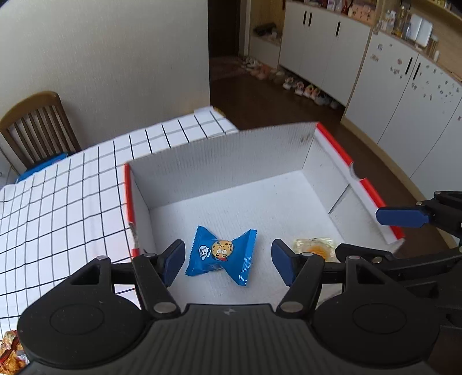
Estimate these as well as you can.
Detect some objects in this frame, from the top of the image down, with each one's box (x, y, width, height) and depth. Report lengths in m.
white cabinet: [279, 1, 31, 72]; 1.503 m
white cabinet: [299, 7, 41, 81]; 1.351 m
white cabinet: [321, 16, 49, 89]; 1.211 m
white cabinet: [345, 32, 73, 111]; 1.033 m
shoe: [256, 64, 15, 16]; 2.197 m
shoe: [273, 71, 14, 14]; 2.093 m
shoe: [282, 77, 12, 13]; 2.031 m
shoe: [294, 81, 10, 15]; 1.978 m
shoe: [303, 84, 12, 14]; 1.929 m
shoe: [314, 92, 17, 14]; 1.862 m
white cardboard box: [125, 123, 278, 186]; 0.362 m
blue snack packet: [185, 226, 72, 60]; 0.250 m

